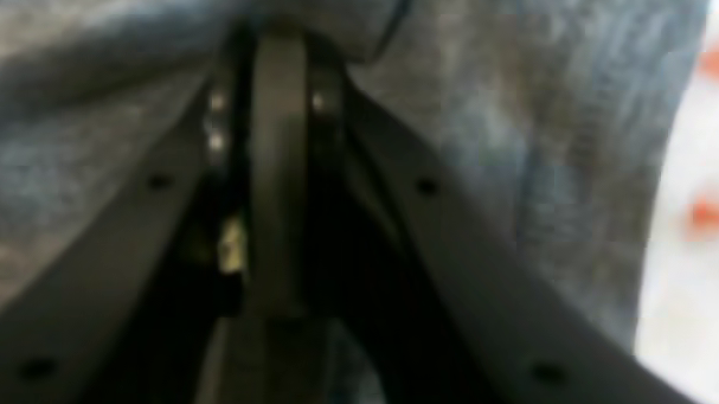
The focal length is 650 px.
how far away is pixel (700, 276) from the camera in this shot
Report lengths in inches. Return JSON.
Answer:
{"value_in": 4.6}
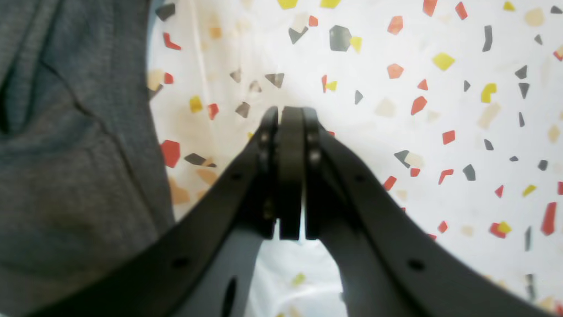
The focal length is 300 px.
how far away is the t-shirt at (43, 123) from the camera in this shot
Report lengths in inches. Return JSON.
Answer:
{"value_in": 5.8}
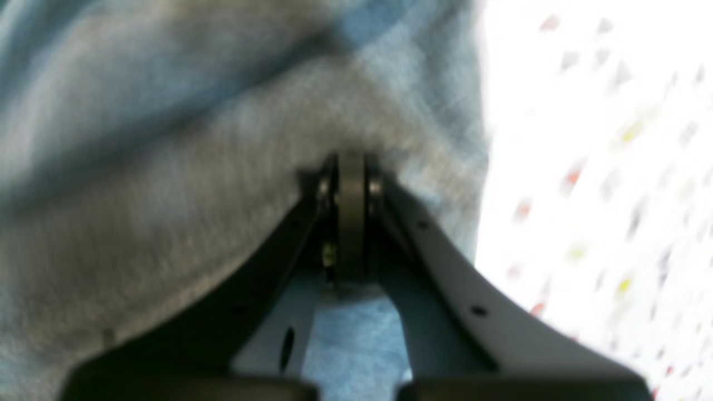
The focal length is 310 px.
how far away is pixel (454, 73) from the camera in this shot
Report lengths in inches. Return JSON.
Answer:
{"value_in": 4.2}
